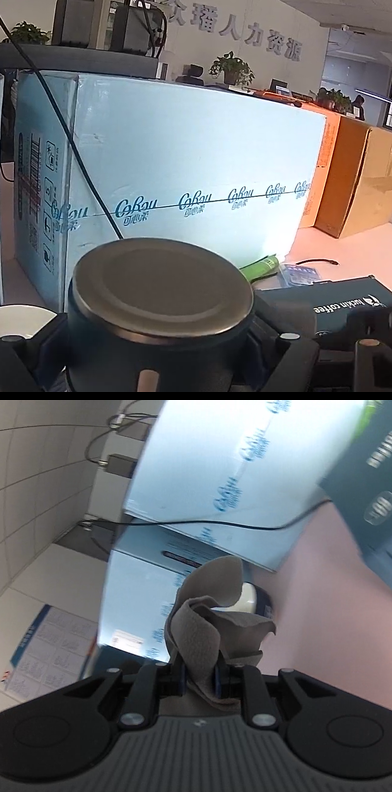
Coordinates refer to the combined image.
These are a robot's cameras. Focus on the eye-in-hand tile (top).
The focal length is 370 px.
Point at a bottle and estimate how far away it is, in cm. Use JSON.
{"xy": [157, 349], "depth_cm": 9.2}
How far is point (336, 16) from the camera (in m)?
4.231
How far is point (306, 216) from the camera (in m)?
0.785
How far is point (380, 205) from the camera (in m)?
0.856
